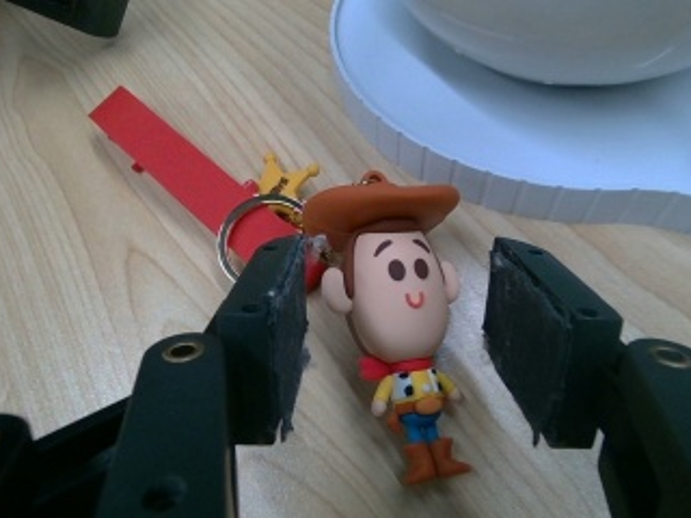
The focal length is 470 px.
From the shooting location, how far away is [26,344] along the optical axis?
135 mm

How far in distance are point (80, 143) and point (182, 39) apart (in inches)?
2.60

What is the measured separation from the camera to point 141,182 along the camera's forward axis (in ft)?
0.538

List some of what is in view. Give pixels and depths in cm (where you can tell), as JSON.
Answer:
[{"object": "red strap", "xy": [163, 152], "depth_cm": 15.4}, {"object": "metal ring", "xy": [247, 232]}]

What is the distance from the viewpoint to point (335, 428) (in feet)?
0.378

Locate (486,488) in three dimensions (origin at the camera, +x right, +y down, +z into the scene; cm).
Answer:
(3.2, 5.2, 10.5)

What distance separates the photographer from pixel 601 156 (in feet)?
0.442

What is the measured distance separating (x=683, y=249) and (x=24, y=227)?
0.672ft

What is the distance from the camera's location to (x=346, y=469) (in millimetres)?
110

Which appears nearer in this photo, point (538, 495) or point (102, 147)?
point (538, 495)

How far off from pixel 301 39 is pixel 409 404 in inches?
6.33

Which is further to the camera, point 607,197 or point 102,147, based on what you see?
point 102,147

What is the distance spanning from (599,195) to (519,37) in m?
0.049

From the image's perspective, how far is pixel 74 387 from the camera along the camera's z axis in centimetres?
12.7

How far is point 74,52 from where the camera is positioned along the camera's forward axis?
0.682ft

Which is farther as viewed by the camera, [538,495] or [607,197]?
[607,197]

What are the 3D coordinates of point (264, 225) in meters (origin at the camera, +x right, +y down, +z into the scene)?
(-0.023, -0.010, 0.138)

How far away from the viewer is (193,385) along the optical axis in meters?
0.062
